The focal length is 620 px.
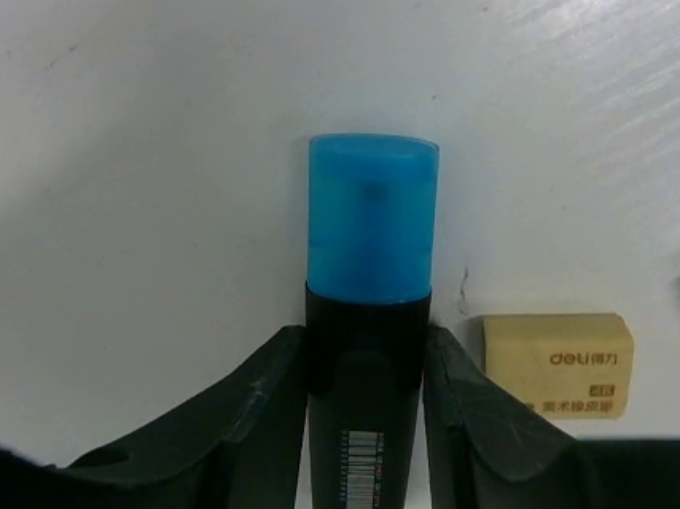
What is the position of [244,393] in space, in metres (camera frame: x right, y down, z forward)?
(-0.015, 0.023, 0.102)

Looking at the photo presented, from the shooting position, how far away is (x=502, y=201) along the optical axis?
0.13 m

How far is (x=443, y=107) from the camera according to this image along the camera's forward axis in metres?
0.13

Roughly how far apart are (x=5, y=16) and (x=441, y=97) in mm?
93

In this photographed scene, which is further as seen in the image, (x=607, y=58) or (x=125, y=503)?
(x=607, y=58)

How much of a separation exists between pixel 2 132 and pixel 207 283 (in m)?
0.06

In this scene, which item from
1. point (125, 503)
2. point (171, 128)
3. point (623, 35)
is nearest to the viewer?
point (125, 503)

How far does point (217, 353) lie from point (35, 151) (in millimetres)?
63

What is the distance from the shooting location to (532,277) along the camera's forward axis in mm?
140

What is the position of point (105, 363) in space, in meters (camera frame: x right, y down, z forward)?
(-0.061, 0.029, 0.168)

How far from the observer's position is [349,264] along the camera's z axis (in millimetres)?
127

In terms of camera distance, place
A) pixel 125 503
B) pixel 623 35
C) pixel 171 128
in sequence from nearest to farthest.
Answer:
pixel 125 503
pixel 623 35
pixel 171 128

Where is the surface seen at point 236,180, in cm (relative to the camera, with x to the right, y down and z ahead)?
(-2.3, -1.6, 14.2)

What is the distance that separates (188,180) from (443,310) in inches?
2.60

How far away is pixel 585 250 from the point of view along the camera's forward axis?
0.446ft

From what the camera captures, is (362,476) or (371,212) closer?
(371,212)

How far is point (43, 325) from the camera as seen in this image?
166 mm

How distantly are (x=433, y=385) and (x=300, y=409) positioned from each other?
39 millimetres

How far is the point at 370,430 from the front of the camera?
5.60 inches

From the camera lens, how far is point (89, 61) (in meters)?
0.14

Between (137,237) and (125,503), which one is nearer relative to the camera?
(125,503)

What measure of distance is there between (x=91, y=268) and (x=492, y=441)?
4.50 inches

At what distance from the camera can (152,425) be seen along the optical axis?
0.295 feet
